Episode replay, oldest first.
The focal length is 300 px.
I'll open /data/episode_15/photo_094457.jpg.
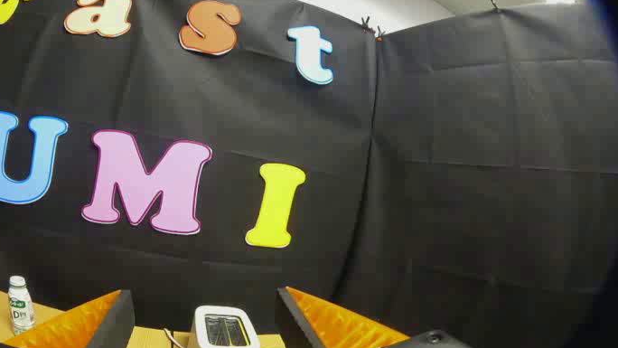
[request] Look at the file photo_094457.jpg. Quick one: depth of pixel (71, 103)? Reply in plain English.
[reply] The camera is 0.66 metres from pixel (71, 103).
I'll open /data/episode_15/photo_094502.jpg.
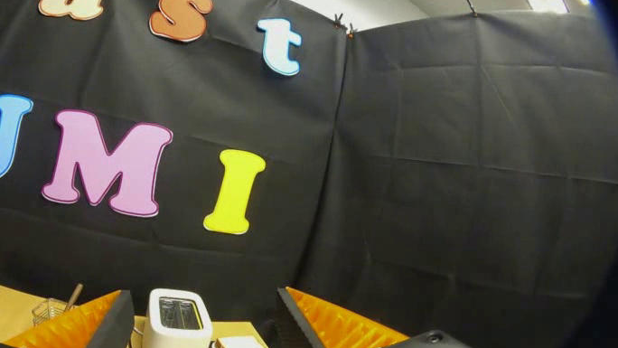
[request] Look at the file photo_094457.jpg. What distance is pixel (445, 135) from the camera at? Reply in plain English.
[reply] 1.02 metres or so.
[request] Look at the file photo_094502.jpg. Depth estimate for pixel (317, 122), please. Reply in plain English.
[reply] It's about 1.20 metres away.
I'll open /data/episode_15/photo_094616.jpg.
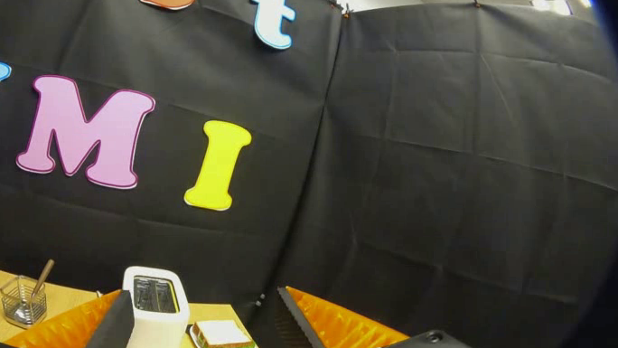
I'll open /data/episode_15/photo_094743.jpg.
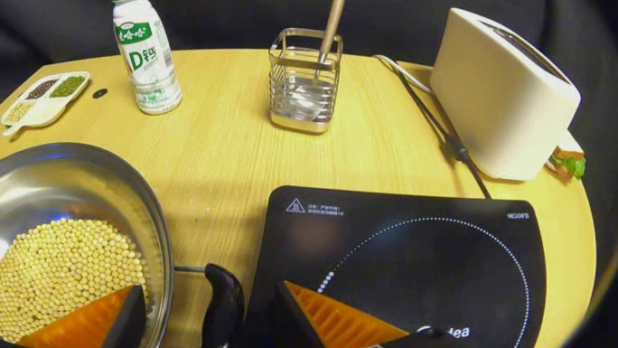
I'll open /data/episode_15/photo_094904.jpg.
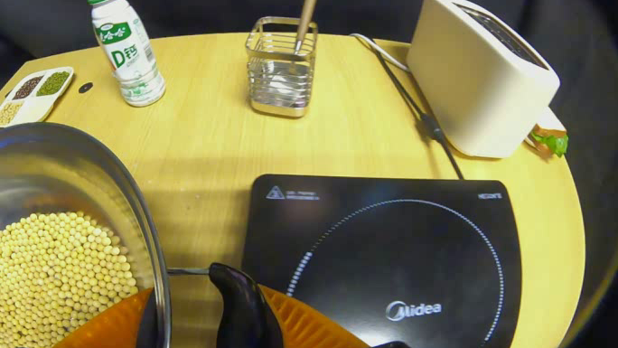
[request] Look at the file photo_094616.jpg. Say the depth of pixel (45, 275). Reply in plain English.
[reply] Approximately 0.39 metres.
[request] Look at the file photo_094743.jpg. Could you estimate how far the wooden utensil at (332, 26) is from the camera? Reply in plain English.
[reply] Approximately 0.33 metres.
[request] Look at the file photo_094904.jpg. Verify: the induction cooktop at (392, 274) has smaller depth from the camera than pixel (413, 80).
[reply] Yes
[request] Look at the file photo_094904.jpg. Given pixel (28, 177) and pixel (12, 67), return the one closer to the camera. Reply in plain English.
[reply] Going with pixel (28, 177).
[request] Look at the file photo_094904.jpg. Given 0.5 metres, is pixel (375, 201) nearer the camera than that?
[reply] Yes
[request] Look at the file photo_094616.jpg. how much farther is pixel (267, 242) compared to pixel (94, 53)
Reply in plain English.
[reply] Roughly 0.46 metres farther from the camera.
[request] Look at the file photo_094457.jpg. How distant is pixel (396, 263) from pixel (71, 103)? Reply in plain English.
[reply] 1.29 metres or so.
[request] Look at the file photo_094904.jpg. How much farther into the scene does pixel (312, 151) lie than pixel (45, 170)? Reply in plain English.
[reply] Looks like 0.21 metres.
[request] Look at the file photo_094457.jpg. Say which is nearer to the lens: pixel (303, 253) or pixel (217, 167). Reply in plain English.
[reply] Should be pixel (217, 167).
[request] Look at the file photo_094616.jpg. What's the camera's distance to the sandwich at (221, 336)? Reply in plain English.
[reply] Roughly 0.52 metres.
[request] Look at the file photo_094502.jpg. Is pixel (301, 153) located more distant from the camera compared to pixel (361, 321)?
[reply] Yes
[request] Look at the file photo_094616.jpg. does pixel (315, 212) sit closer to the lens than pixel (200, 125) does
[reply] No
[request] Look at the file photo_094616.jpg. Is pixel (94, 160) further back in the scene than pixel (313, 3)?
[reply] No
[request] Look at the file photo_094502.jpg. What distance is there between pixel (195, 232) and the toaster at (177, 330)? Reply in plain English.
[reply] Best guess: 0.51 metres.
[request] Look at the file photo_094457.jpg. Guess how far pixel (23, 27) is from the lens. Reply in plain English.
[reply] Around 0.53 metres.
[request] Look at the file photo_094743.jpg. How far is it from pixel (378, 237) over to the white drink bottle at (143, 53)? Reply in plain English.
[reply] I'd say 0.34 metres.
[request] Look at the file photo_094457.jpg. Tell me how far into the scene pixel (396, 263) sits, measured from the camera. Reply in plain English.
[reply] Maybe 1.01 metres.
